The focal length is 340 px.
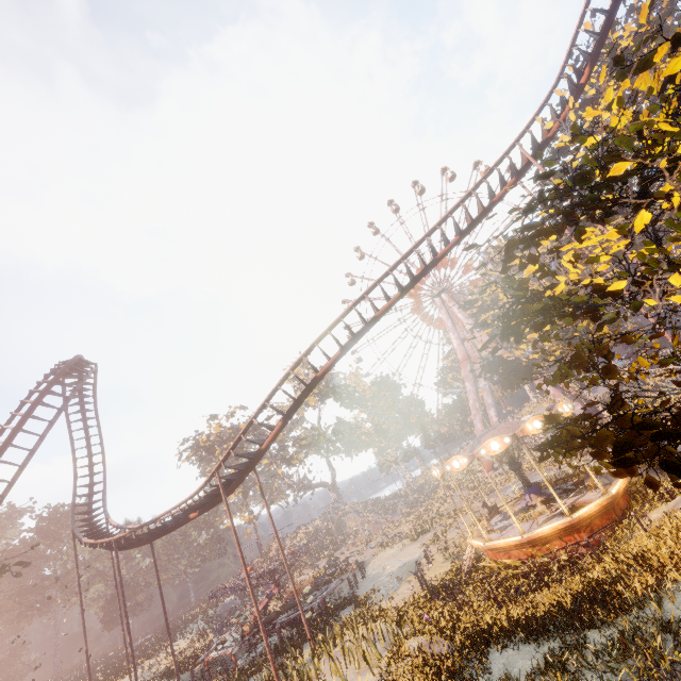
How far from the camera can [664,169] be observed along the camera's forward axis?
11.1 feet

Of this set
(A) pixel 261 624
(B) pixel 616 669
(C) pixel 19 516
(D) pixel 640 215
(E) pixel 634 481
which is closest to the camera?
(D) pixel 640 215

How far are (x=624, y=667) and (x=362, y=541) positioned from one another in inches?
1836

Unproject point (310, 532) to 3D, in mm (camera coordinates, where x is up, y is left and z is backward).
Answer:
(-29966, 4731, -53125)

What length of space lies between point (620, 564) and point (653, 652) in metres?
5.74

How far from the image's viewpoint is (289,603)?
80.2 feet

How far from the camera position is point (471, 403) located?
50.3 meters

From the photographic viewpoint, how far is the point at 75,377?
23391mm

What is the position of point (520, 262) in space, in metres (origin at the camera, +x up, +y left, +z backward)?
(0.93, -2.15, -4.05)

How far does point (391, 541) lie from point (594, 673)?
3462 cm

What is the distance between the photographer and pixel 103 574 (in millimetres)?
60312

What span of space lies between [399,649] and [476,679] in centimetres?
335

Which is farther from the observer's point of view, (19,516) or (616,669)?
(19,516)

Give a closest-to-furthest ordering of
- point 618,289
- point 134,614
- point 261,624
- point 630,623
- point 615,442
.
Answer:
point 615,442 → point 618,289 → point 630,623 → point 261,624 → point 134,614

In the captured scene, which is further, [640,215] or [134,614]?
[134,614]

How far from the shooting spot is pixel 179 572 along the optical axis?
231 feet

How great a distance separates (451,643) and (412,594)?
9319 millimetres

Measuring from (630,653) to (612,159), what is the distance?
26.5 ft

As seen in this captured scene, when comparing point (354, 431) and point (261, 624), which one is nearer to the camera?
point (261, 624)

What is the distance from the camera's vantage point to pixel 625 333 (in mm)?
4535

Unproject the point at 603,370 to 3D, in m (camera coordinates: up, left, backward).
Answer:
(-0.34, -2.94, -3.80)

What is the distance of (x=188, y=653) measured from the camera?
94.6 ft

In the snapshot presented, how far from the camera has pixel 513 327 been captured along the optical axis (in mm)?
4637
